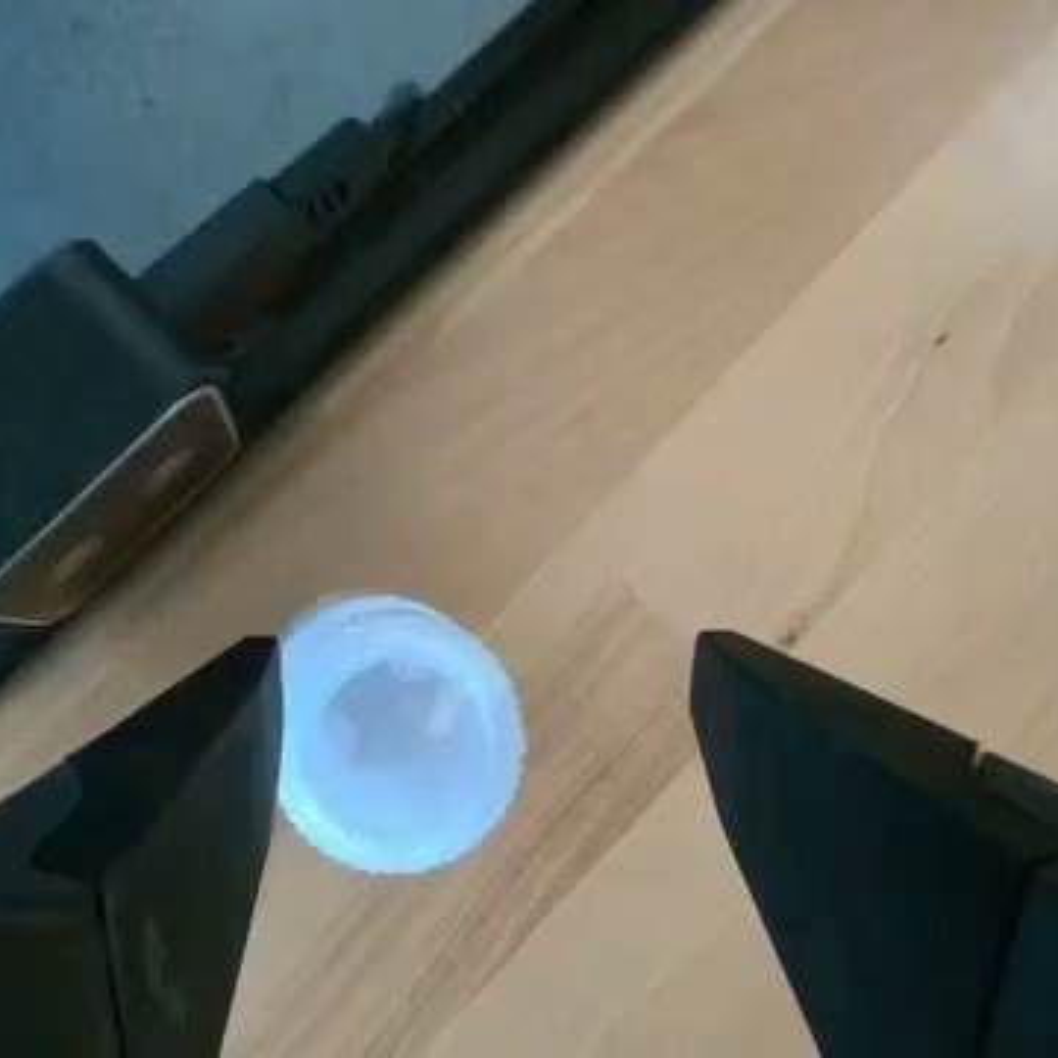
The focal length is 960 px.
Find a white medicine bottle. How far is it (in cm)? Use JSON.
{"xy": [398, 739], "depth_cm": 11.6}
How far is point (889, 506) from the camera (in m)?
0.19
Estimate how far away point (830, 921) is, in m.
0.08
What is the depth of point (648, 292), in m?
0.18
